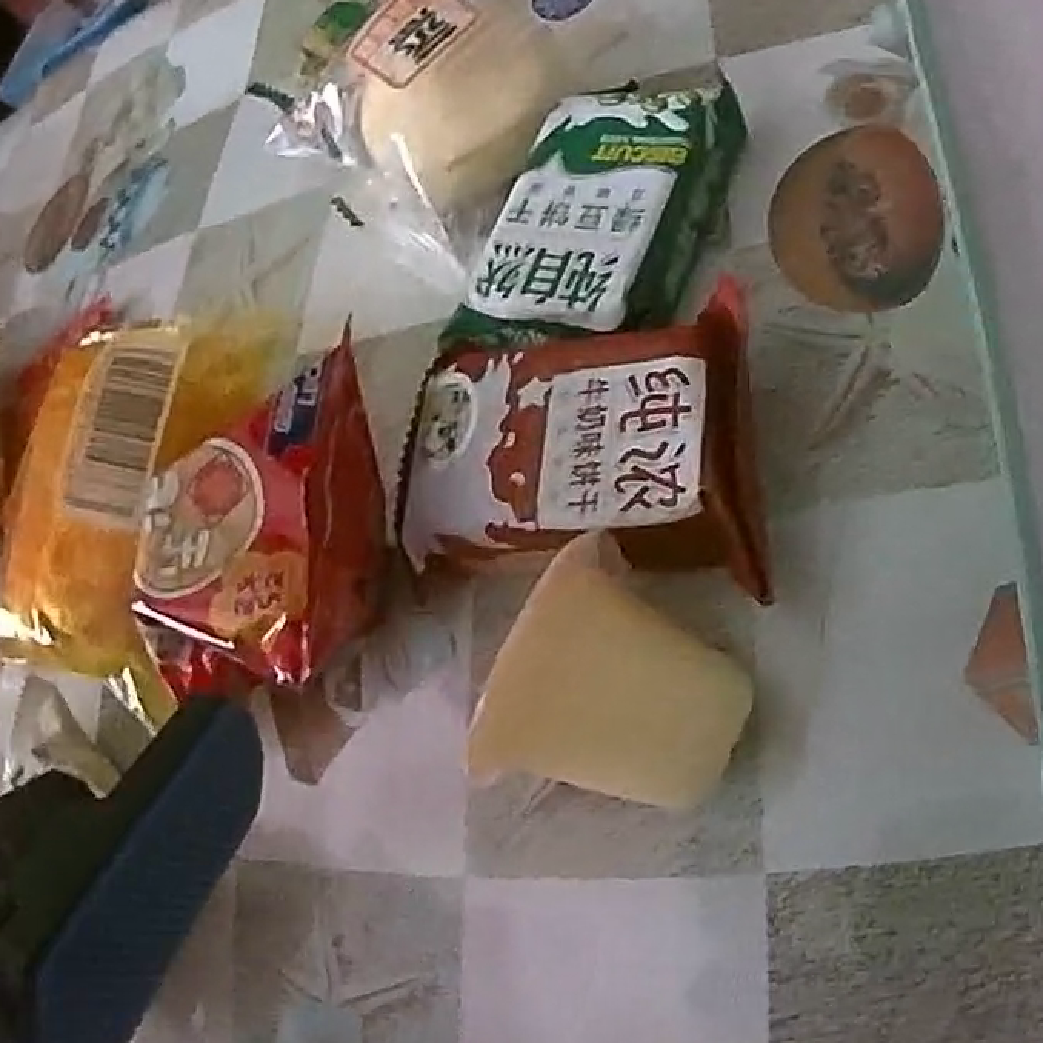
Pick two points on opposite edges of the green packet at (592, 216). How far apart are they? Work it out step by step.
Actual size ≈ 4.5 cm
Edges: (519, 179), (694, 268)
Apparent size = √((694 - 519)² + (268 - 179)²) = 196 px
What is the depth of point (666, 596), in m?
0.176
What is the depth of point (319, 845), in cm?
18.0
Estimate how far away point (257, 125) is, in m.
0.309
